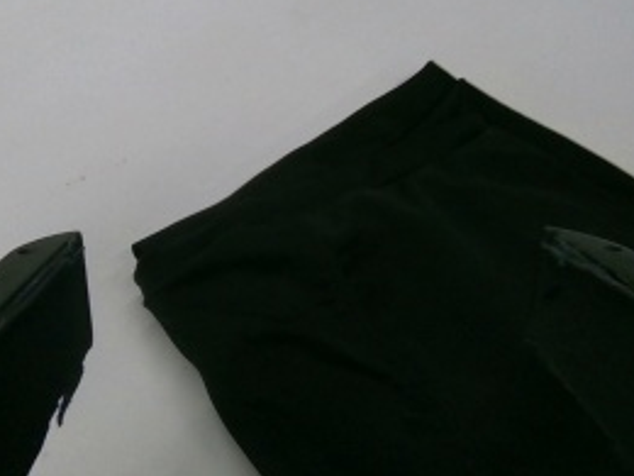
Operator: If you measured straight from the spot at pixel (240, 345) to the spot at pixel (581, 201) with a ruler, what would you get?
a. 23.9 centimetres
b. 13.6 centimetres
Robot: b. 13.6 centimetres
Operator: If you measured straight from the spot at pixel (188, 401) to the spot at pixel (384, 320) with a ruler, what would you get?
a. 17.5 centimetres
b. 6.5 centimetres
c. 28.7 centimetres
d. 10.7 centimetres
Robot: b. 6.5 centimetres
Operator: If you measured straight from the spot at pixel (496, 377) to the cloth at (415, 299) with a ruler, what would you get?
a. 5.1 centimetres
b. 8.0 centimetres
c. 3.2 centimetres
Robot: c. 3.2 centimetres
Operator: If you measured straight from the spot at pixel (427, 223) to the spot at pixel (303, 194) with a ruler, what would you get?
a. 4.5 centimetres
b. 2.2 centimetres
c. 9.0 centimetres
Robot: a. 4.5 centimetres
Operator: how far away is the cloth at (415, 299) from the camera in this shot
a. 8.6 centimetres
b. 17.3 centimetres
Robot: b. 17.3 centimetres
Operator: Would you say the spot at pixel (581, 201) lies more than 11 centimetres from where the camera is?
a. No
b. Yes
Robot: b. Yes
